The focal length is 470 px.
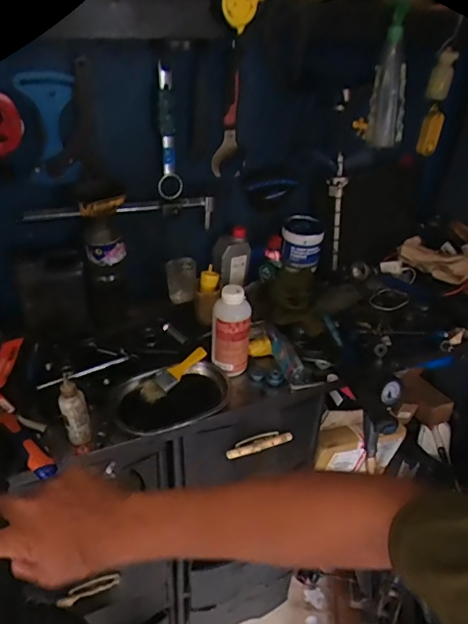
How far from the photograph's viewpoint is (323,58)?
2.992 ft

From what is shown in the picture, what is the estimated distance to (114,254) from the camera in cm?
94.0

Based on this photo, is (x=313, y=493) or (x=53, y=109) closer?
(x=313, y=493)

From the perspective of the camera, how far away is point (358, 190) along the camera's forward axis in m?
1.160

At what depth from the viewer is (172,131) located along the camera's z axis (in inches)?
36.41

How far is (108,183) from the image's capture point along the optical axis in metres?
0.945

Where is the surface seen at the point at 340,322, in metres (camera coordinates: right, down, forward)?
(0.236, 0.024, 1.047)

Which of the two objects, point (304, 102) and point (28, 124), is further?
point (304, 102)

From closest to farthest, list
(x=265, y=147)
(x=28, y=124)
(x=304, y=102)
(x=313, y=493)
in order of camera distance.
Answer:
(x=313, y=493) < (x=28, y=124) < (x=304, y=102) < (x=265, y=147)

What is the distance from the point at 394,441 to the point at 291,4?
1.046 m

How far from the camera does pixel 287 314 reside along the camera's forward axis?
1.030 m

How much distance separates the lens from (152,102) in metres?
0.897

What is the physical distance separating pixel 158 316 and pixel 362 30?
2.268 feet

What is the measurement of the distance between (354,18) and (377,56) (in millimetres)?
76

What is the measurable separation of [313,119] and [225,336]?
1.625 ft

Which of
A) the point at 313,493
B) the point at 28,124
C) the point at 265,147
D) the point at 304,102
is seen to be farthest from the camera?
the point at 265,147

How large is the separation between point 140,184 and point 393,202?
2.169 ft

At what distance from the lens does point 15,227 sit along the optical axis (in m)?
0.920

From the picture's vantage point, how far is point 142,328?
1039 mm

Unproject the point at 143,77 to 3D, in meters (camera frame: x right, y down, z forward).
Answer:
(-0.165, -0.428, 0.862)

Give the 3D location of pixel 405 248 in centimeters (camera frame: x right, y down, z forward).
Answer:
(43.2, -16.1, 119.3)

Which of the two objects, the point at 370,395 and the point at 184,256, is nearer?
the point at 370,395

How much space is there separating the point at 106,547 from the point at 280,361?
60.6 cm
